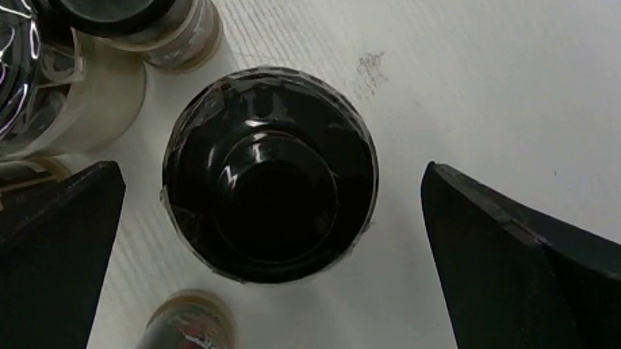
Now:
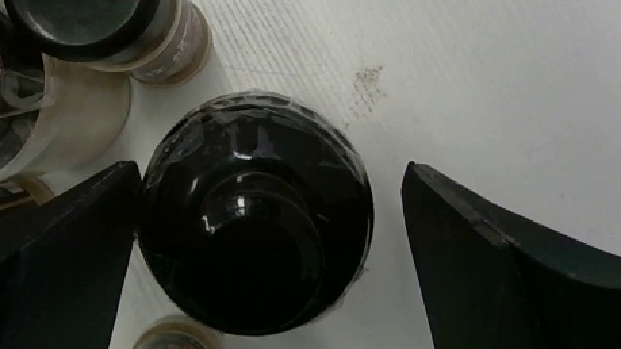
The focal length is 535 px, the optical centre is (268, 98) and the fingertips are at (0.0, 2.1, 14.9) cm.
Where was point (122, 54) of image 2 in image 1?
[146, 33]
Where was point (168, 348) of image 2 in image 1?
[185, 316]
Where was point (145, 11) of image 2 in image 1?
out of view
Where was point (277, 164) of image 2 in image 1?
[290, 126]
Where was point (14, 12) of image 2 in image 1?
out of view
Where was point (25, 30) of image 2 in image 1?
[60, 9]
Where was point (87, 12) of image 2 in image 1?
out of view
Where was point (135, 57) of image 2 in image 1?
[156, 37]
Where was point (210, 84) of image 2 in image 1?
[220, 70]
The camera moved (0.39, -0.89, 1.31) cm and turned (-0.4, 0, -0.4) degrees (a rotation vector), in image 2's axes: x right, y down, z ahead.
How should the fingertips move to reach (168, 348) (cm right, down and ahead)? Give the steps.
In image 1: (185, 316)
Lens distortion: small
With the camera's turn undone = (185, 316) rotated by (0.4, 0, 0.4) degrees = (184, 311)
Shift in y = 311 - 348 = -37 px
Pixels from centre = 311 - 98 = 213 px
Depth = (focal length × move down - pixels from centre × move ahead) / shift = (535 × (-0.89) - 213 × 1.31) / (-37) = (-476.15 - 279.03) / (-37) = -755.18 / (-37) = 20.4 cm
Right of the camera = (x - centre x) × depth / focal length = (168 - 268) × 20.4 / 535 = -3.8 cm
Down from the camera = (y - centre y) × depth / focal length = (348 - 98) × 20.4 / 535 = 9.5 cm
Offset = (right, down, depth) - fingertips = (-3.8, 9.5, 20.4) - (0.0, 2.1, 14.9) = (-3.8, 7.4, 5.5) cm
Between the fingers? no
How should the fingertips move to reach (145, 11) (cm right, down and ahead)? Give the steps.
In image 1: out of view, so can't triangulate
Estimated depth ≈ 13.2 cm
Right of the camera = (x - centre x) × depth / focal length = (145 - 268) × 13.2 / 535 = -3.0 cm
Down from the camera = (y - centre y) × depth / focal length = (11 - 98) × 13.2 / 535 = -2.1 cm
Offset = (right, down, depth) - fingertips = (-3.0, -2.1, 13.2) - (0.0, 2.1, 14.9) = (-3.0, -4.2, -1.7) cm
Between the fingers? no
